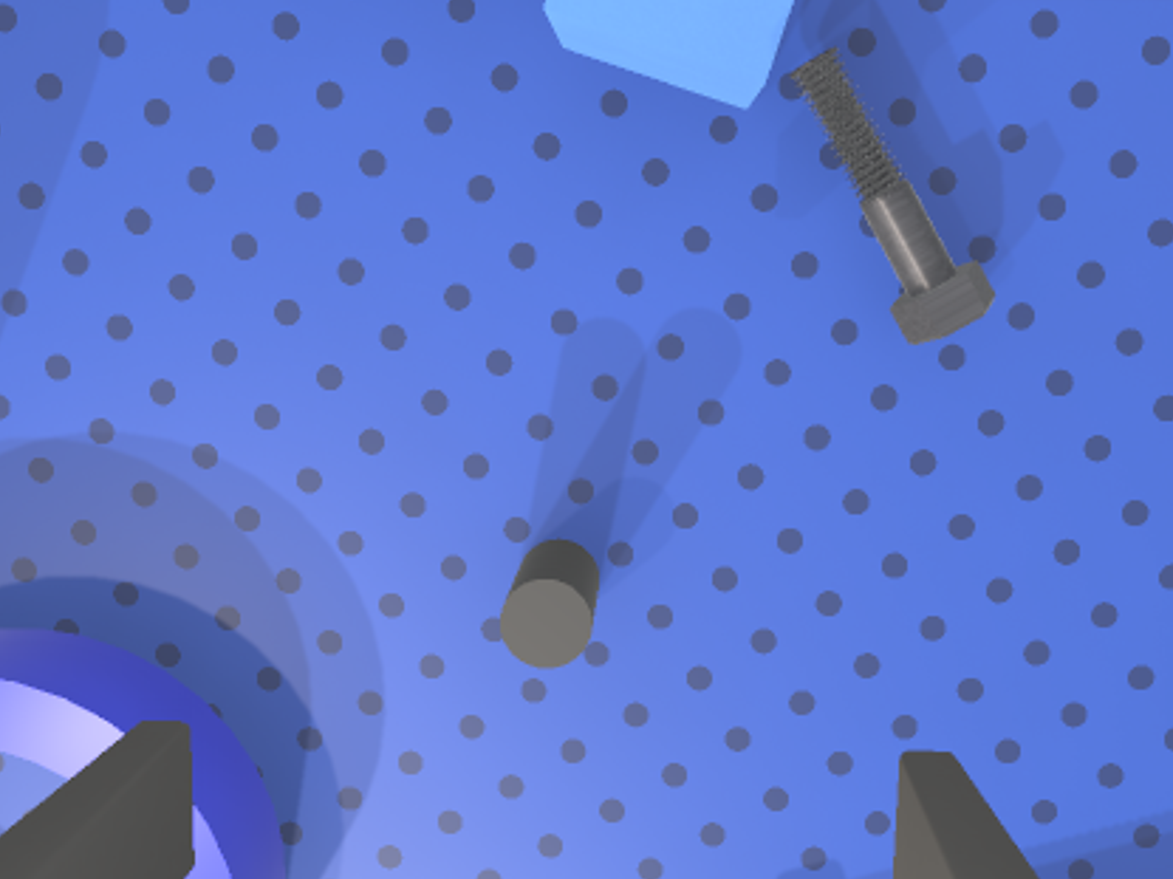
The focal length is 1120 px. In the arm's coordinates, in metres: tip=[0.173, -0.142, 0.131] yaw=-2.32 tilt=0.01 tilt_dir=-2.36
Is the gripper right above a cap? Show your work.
Cap: at (552, 606)
Going straight down, the gripper lands at: (602, 501)
Gap right in the picture ≈ -0.007 m
Gap up in the picture ≈ -0.013 m
Picture right, in the arm's axes = (cos(yaw), sin(yaw)) = (cos(-2.32), sin(-2.32)) = (-0.681, -0.732)
Picture up, in the arm's axes = (-sin(yaw), cos(yaw)) = (0.732, -0.681)
Move = gap right * picture right + gap up * picture up = -0.007 * (-0.681, -0.732) + (-0.013) * (0.732, -0.681) = (-0.005, 0.014) m
Target = tip + move = (0.173, -0.142) + (-0.005, 0.014) = (0.168, -0.128) m
Distance to move = sqrt((-0.005)^2 + 0.014^2) = 0.015 m
Lined up (within 0.02 m)? 0.015 < 0.02, so yes
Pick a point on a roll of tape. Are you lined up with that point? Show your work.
Roll of tape: at (43, 716)
Going straight down, the gripper lands at: (602, 501)
Gap right in the picture ≈ -0.100 m
Gap up in the picture ≈ -0.037 m
Picture right, in the arm's axes = (cos(yaw), sin(yaw)) = (cos(-2.32), sin(-2.32)) = (-0.681, -0.732)
Picture up, in the arm's axes = (-sin(yaw), cos(yaw)) = (0.732, -0.681)
Move = gap right * picture right + gap up * picture up = -0.100 * (-0.681, -0.732) + (-0.037) * (0.732, -0.681) = (0.041, 0.098) m
Target = tip + move = (0.173, -0.142) + (0.041, 0.098) = (0.214, -0.044) m
Distance to move = sqrt(0.041^2 + 0.098^2) = 0.106 m
Lined up (within 0.02 m)? 0.106 >= 0.02, so no
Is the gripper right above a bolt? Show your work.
Bolt: at (894, 213)
Going straight down, the gripper lands at: (602, 501)
Gap right in the picture ≈ 0.052 m
Gap up in the picture ≈ 0.056 m
Picture right, in the arm's axes = (cos(yaw), sin(yaw)) = (cos(-2.32), sin(-2.32)) = (-0.681, -0.732)
Picture up, in the arm's axes = (-sin(yaw), cos(yaw)) = (0.732, -0.681)
Move = gap right * picture right + gap up * picture up = 0.052 * (-0.681, -0.732) + 0.056 * (0.732, -0.681) = (0.006, -0.076) m
Target = tip + move = (0.173, -0.142) + (0.006, -0.076) = (0.179, -0.218) m
Distance to move = sqrt(0.006^2 + (-0.076)^2) = 0.076 m
Lined up (within 0.02 m)? 0.076 >= 0.02, so no
